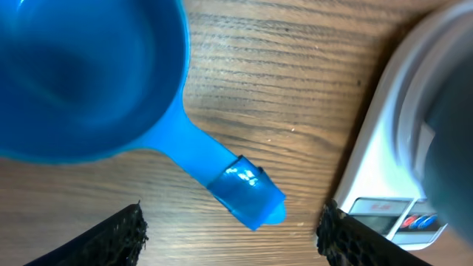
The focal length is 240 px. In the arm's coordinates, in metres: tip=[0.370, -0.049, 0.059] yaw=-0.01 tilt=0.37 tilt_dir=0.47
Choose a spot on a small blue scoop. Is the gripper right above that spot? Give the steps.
Small blue scoop: at (94, 54)
Where the gripper would land: (201, 156)
Offset right in the picture ≈ -0.054 m
Offset up in the picture ≈ 0.062 m
Picture right, in the arm's axes = (cos(yaw), sin(yaw)) = (cos(-0.01), sin(-0.01)) = (1.000, -0.010)
Picture up, in the arm's axes = (-sin(yaw), cos(yaw)) = (0.010, 1.000)
Move = offset right × picture right + offset up × picture up = -0.054 × (1.000, -0.010) + 0.062 × (0.010, 1.000) = (-0.053, 0.063) m
Target = tip + move = (0.370, -0.049) + (-0.053, 0.063) = (0.317, 0.014) m
Distance to move = √((-0.053)² + 0.063²) = 0.082 m
Lined up (within 0.02 m)? 0.082 ≥ 0.02, so no
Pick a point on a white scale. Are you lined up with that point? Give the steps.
White scale: at (380, 195)
Where the gripper would land: (201, 156)
Offset right in the picture ≈ 0.140 m
Offset up in the picture ≈ -0.044 m
Picture right, in the arm's axes = (cos(yaw), sin(yaw)) = (cos(-0.01), sin(-0.01)) = (1.000, -0.010)
Picture up, in the arm's axes = (-sin(yaw), cos(yaw)) = (0.010, 1.000)
Move = offset right × picture right + offset up × picture up = 0.140 × (1.000, -0.010) + (-0.044) × (0.010, 1.000) = (0.140, -0.045) m
Target = tip + move = (0.370, -0.049) + (0.140, -0.045) = (0.510, -0.094) m
Distance to move = √(0.140² + (-0.045)²) = 0.147 m
Lined up (within 0.02 m)? 0.147 ≥ 0.02, so no
